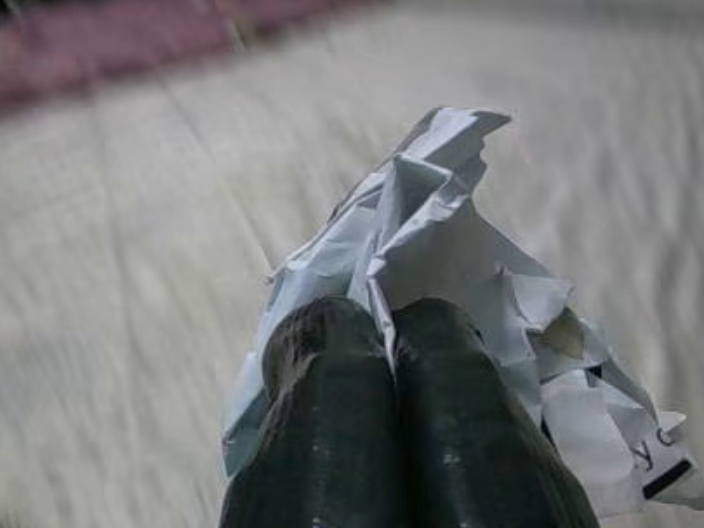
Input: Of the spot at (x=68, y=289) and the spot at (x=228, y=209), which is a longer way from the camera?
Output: the spot at (x=228, y=209)
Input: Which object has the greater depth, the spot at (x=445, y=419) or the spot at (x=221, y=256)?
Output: the spot at (x=221, y=256)
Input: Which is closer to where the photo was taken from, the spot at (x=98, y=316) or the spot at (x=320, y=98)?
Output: the spot at (x=98, y=316)
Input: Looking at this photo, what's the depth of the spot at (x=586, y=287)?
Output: roughly 0.451 metres
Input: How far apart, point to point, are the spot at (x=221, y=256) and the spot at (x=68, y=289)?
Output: roughly 0.102 metres
